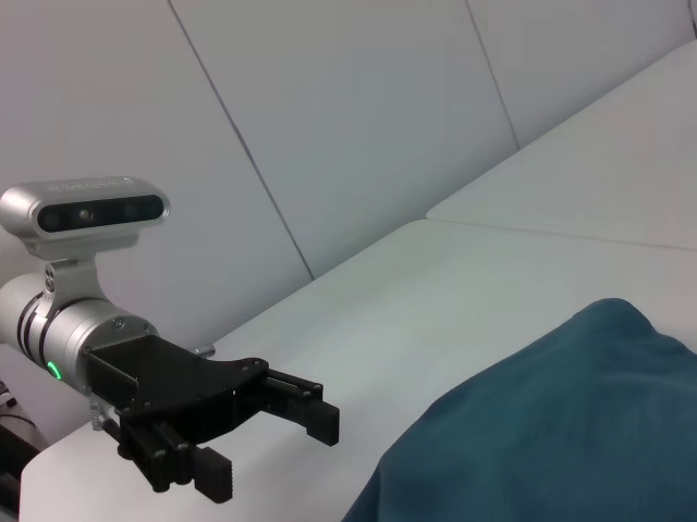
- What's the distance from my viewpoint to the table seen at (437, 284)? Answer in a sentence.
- The camera is separated from the table seen at (437, 284) by 697 mm.
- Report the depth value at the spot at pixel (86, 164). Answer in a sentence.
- The depth of the spot at pixel (86, 164) is 781 mm.
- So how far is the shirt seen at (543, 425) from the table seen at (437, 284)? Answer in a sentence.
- Measured point to point, the shirt seen at (543, 425) and the table seen at (437, 284) are 296 mm apart.
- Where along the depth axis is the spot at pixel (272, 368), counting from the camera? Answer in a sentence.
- In this image, the depth of the spot at pixel (272, 368) is roughly 692 mm.
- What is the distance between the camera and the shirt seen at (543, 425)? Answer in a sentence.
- In this image, the depth of the shirt seen at (543, 425) is roughly 413 mm.
